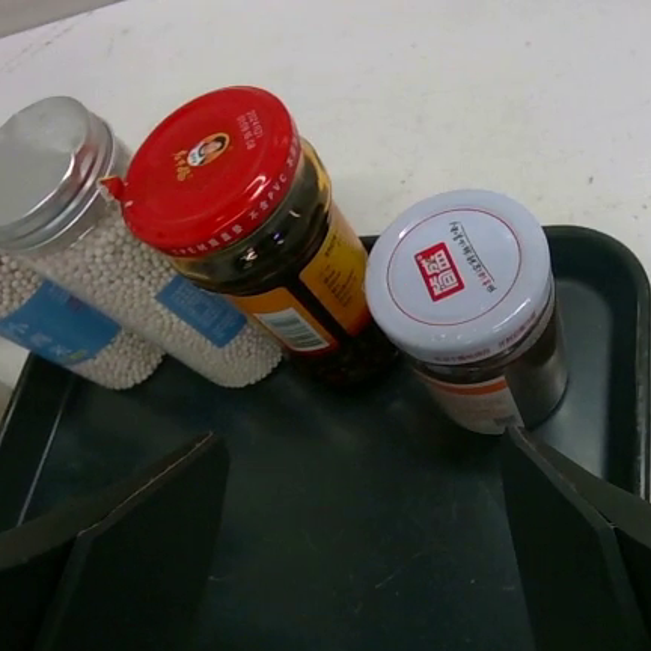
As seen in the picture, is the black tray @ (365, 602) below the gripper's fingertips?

Yep

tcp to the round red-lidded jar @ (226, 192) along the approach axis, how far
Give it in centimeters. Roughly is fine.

About 8 centimeters

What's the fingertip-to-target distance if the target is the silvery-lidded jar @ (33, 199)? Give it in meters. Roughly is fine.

About 0.14 meters

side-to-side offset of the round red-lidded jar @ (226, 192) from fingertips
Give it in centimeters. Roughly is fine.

Left by 4 centimeters

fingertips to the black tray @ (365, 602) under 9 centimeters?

Nope

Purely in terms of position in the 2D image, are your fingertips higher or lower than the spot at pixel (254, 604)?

Higher

